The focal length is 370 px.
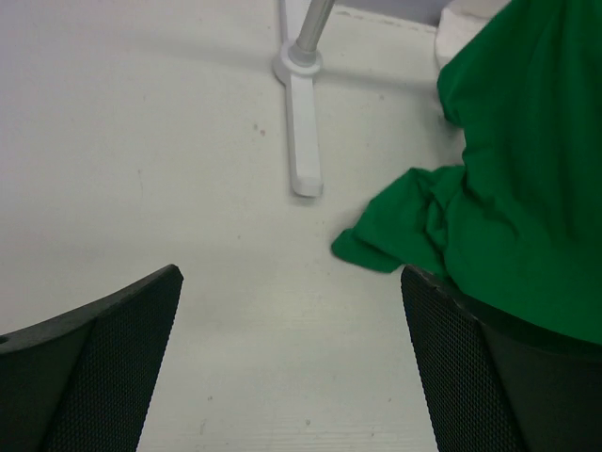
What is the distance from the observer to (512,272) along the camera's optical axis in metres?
0.410

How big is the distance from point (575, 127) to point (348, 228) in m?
0.244

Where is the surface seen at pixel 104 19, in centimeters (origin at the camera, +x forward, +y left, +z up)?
(43.2, 24.1, 25.0)

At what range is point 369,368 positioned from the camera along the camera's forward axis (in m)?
0.371

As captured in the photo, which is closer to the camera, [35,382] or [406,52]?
[35,382]

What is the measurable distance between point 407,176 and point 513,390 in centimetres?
40.3

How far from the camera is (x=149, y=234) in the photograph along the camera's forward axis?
1.183ft

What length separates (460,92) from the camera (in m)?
0.444

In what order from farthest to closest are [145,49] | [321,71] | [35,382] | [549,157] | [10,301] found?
1. [321,71]
2. [145,49]
3. [549,157]
4. [10,301]
5. [35,382]

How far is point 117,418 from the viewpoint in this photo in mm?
97

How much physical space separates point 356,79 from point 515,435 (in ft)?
1.621

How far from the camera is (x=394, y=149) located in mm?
476

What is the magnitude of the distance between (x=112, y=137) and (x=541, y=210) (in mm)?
474

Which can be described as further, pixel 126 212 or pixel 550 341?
pixel 126 212

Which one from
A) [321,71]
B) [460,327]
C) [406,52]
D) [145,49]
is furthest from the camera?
[406,52]

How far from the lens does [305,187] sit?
401 millimetres

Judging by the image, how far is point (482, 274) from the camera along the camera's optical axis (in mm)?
386

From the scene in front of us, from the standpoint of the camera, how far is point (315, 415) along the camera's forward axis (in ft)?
1.123

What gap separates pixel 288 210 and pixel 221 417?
0.213 metres

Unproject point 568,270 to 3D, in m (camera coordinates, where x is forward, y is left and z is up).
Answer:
(0.401, -0.289, -0.046)

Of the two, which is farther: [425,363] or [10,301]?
[10,301]

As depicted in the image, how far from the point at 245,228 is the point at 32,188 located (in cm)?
20.5

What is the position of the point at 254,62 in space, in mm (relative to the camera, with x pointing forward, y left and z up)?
(466, 67, 212)
